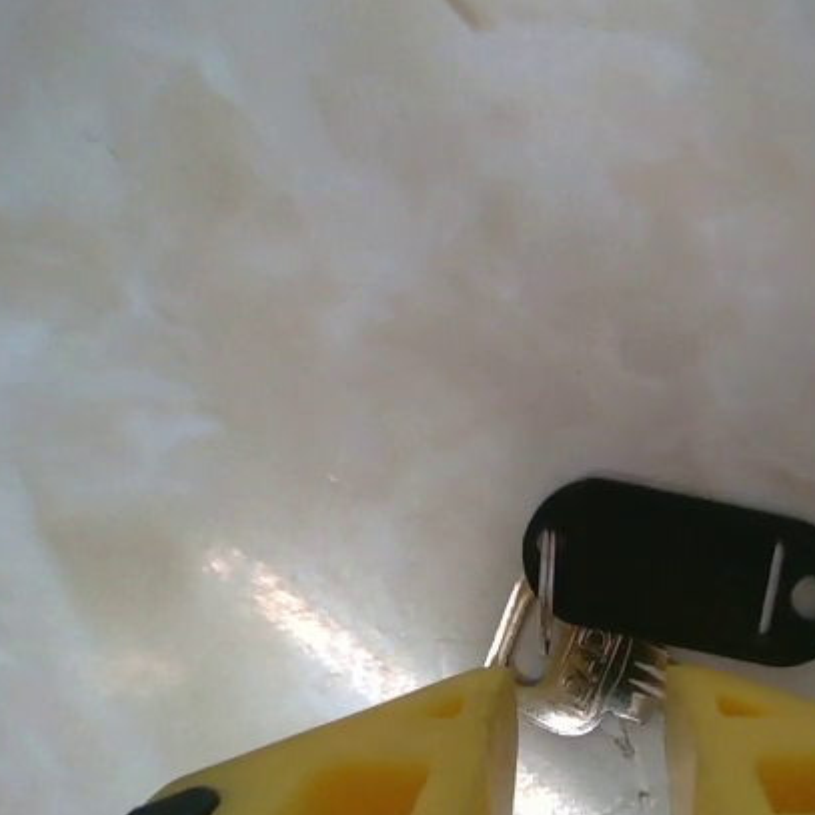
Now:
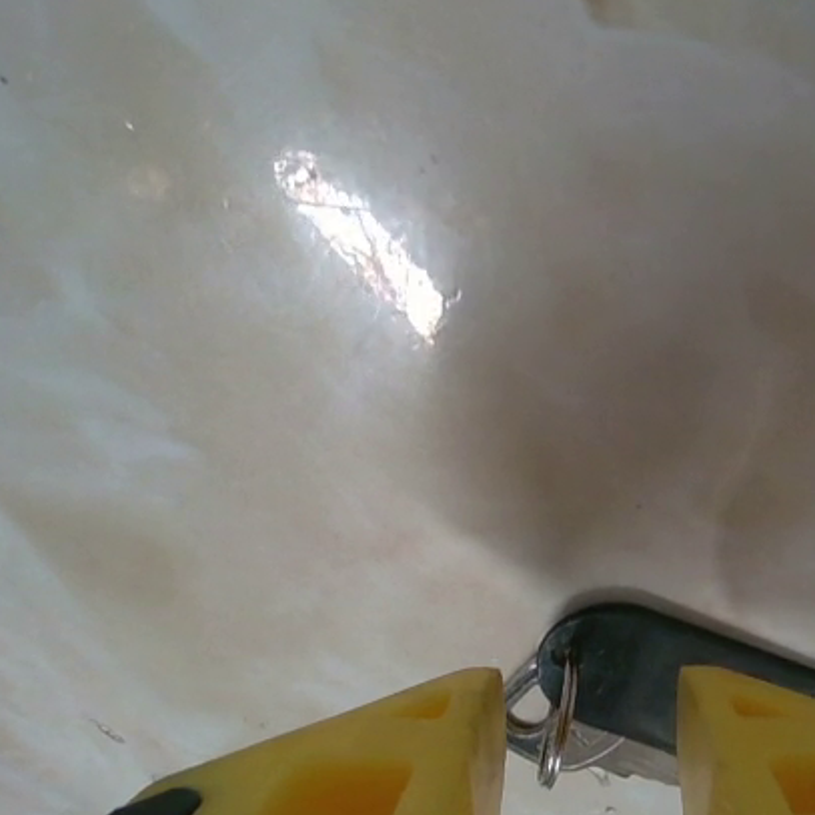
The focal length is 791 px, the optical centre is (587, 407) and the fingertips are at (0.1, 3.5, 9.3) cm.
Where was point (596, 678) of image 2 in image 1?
[572, 558]
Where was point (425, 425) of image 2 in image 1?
[402, 341]
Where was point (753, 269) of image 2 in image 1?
[609, 154]
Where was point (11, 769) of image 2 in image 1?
out of view
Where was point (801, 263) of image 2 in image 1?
[639, 142]
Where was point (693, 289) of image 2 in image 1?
[575, 179]
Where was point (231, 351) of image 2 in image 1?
[253, 317]
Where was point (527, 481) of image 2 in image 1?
[490, 372]
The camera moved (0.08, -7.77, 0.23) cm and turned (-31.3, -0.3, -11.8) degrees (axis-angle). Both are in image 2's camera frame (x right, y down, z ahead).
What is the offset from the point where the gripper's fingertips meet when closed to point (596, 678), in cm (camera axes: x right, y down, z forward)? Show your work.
Same point in image 1: (572, 558)
Lens distortion: small
Without the rotation = (572, 558) rotated by (31.3, 0.3, 11.8) degrees = (590, 108)
Disparity in y = 108 − 678 = -570 px
Pixels from centre = 108 − 407 = -299 px
Depth = (focal length × move down − pixels from centre × move ahead) ÷ disparity = (791 × (-7.77) − (-299) × 0.23) ÷ (-570) = (-6146.07 − (-68.77)) ÷ (-570) = -6077.3 ÷ (-570) = 10.7 cm
Right of the camera = (x − centre x) × depth ÷ focal length = (596 − 587) × 10.7 ÷ 791 = 0.1 cm
Down from the camera = (y − centre y) × depth ÷ focal length = (678 − 407) × 10.7 ÷ 791 = 3.7 cm
From the fingertips = (right, down, depth) − fingertips = (0.1, 3.7, 10.7) − (0.1, 3.5, 9.3) = (0.0, 0.2, 1.4) cm
Between the fingers? maybe
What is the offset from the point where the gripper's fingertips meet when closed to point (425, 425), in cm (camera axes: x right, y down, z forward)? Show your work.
Same point in image 1: (402, 341)
Lens distortion: small
Without the rotation = (402, 341) rotated by (31.3, 0.3, 11.8) degrees = (435, -216)
Disparity in y = -216 − 425 = -641 px
Pixels from centre = -216 − 407 = -623 px
Depth = (focal length × move down − pixels from centre × move ahead) ÷ disparity = (791 × (-7.77) − (-623) × 0.23) ÷ (-641) = (-6146.07 − (-143.29)) ÷ (-641) = -6002.78 ÷ (-641) = 9.4 cm
Right of the camera = (x − centre x) × depth ÷ focal length = (425 − 587) × 9.4 ÷ 791 = -1.9 cm
Down from the camera = (y − centre y) × depth ÷ focal length = (425 − 407) × 9.4 ÷ 791 = 0.2 cm
From the fingertips = (right, down, depth) − fingertips = (-1.9, 0.2, 9.4) − (0.1, 3.5, 9.3) = (-2.0, -3.3, 0.1) cm
Between the fingers? no
